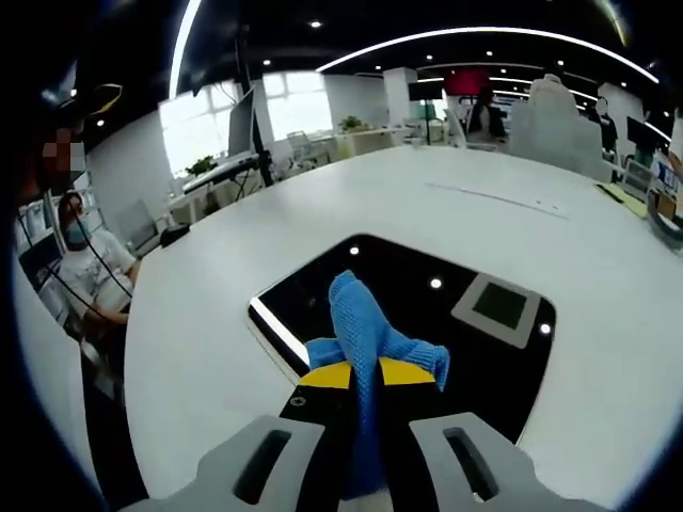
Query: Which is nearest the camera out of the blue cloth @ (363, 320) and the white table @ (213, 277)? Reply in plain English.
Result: Between the blue cloth @ (363, 320) and the white table @ (213, 277), the one closer to the camera is the blue cloth.
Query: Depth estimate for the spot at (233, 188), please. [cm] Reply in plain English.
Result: In this image, the depth of the spot at (233, 188) is roughly 312.8 centimeters.
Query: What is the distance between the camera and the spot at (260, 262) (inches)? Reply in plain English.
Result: The spot at (260, 262) lies at roughly 10.3 inches from the camera.
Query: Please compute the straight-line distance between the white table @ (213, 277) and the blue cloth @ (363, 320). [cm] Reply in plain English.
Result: The 3D distance between the white table @ (213, 277) and the blue cloth @ (363, 320) comes to 23.0 centimeters.
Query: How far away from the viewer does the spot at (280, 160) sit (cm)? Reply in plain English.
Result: Along the camera's viewing axis, the spot at (280, 160) is 442.9 centimeters out.
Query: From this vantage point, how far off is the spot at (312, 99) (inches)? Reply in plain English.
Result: The distance between the lens and the spot at (312, 99) is 170.8 inches.
